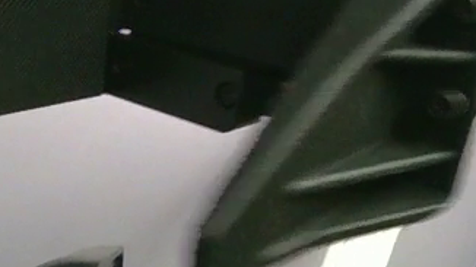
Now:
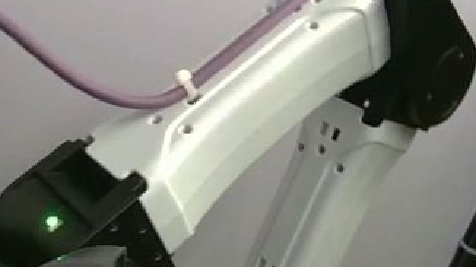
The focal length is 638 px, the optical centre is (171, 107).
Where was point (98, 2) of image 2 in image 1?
hidden
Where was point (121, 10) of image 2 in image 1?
hidden
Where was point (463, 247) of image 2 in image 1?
out of view
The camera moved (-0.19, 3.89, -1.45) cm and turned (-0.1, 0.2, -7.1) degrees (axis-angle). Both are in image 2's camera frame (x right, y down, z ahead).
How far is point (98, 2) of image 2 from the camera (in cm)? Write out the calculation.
Same point in image 1: hidden, so can't triangulate
Depth by eye ≈ 73.7 cm
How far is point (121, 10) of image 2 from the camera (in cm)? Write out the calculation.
Same point in image 1: hidden, so can't triangulate
Depth by eye ≈ 73.6 cm
